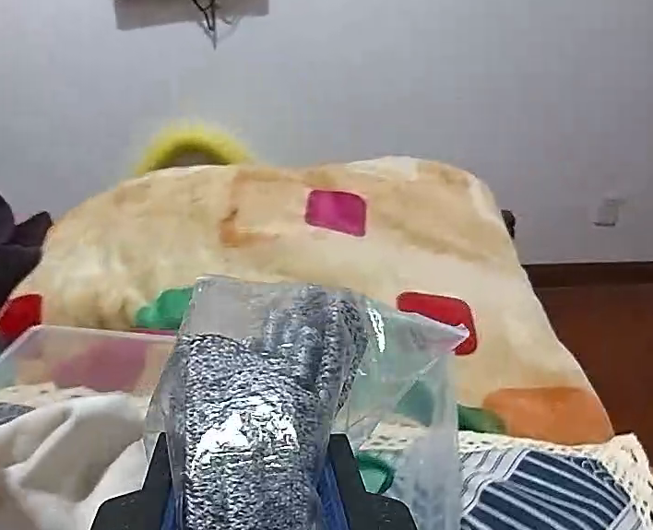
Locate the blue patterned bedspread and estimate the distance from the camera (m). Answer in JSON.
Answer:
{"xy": [540, 515], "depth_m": 0.262}

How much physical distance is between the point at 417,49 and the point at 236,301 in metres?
1.484

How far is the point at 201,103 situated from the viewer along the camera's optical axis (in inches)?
59.31

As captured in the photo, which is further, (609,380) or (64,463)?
(609,380)

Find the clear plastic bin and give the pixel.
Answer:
[41,349]

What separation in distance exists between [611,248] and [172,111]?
1.453m

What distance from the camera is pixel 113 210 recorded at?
821 millimetres

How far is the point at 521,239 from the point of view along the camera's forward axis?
1.732 meters

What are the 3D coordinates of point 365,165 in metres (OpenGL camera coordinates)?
(0.065, 0.160, -0.906)

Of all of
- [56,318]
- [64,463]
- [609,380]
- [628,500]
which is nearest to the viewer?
[64,463]

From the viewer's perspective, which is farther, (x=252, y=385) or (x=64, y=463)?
(x=64, y=463)

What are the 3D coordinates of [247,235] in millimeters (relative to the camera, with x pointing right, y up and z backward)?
(-102, 39, -739)

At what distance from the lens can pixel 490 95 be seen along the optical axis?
1.533 metres

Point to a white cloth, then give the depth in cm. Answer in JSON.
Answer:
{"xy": [69, 451], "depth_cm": 20.7}

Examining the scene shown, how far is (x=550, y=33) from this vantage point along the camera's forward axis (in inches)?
57.25

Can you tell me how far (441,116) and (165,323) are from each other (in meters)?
1.165

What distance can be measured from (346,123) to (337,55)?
194mm

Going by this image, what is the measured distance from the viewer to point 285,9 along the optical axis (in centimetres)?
140.9

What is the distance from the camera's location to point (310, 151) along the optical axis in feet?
5.198

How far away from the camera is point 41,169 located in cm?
154.5
